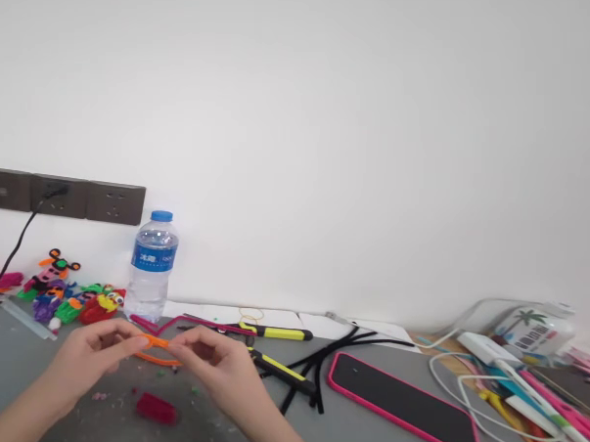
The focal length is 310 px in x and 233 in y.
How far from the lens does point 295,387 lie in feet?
1.45

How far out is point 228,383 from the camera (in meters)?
0.31

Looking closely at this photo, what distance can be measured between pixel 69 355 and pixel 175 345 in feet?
0.35

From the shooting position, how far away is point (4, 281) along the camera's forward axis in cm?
37.8

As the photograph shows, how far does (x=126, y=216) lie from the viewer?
0.41 m

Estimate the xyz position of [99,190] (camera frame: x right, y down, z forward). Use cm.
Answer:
(-26.4, -5.3, 37.1)

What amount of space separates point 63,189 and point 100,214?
2.88 inches

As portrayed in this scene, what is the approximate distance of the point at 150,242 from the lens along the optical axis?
0.40 metres

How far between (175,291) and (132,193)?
0.27 meters

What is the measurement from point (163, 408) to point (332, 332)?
315mm

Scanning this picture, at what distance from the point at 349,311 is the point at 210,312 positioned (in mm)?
261

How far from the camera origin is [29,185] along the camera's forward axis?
0.34 metres

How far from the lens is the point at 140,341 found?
30.3 centimetres

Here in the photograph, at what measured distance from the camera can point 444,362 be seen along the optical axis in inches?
24.59

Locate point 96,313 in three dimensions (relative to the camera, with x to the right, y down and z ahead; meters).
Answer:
(-0.272, 0.184, 0.390)

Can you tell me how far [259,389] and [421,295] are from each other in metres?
0.56

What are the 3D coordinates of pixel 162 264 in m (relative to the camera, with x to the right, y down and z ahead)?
(-0.179, 0.086, 0.412)

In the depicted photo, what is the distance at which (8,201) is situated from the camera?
0.34m
